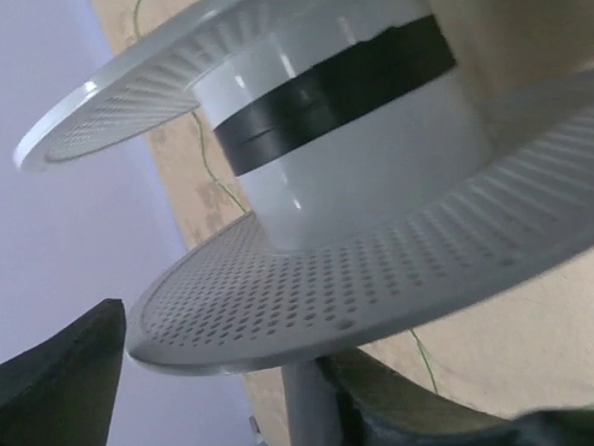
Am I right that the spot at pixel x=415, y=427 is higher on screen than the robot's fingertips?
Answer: No.
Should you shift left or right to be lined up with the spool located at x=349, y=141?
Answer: Right.
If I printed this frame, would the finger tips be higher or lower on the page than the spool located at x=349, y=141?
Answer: Lower.
